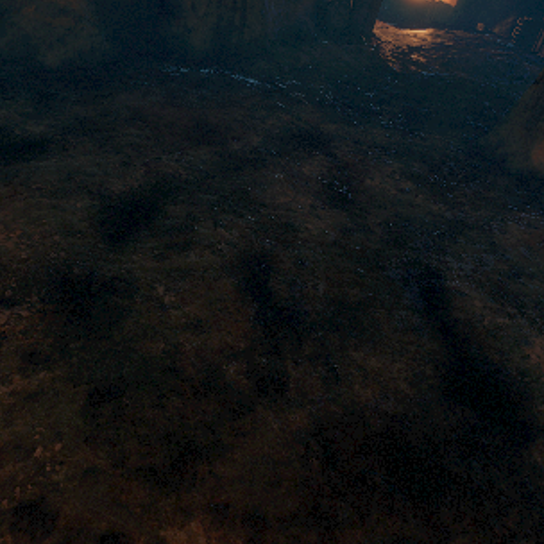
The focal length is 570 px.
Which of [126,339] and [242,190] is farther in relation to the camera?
[242,190]

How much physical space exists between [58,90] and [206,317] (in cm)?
471

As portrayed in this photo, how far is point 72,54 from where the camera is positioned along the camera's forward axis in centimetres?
767

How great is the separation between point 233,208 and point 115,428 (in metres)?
2.70

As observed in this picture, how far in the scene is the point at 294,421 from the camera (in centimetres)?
358

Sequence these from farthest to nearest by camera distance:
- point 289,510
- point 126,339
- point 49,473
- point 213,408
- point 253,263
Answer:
point 253,263 > point 126,339 > point 213,408 > point 289,510 > point 49,473

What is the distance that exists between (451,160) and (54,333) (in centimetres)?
570

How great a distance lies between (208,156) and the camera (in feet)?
20.6

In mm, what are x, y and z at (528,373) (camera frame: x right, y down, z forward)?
(1813, 690, 4424)

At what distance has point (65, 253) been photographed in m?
4.36

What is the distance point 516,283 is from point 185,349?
10.7ft

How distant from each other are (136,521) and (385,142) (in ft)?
19.7

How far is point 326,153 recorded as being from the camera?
7.03 m

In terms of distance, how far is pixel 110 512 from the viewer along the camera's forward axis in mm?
2844

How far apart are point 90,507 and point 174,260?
2.12m

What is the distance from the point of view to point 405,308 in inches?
190

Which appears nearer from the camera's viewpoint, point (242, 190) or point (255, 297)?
point (255, 297)

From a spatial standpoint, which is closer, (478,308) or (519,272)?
(478,308)

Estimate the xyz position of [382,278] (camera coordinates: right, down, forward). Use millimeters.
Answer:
(927, 23, 5119)

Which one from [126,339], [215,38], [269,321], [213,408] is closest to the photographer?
[213,408]

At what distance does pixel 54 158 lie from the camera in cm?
557

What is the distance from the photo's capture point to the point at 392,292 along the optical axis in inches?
195

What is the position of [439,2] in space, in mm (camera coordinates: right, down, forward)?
(4393, -7208, 14999)
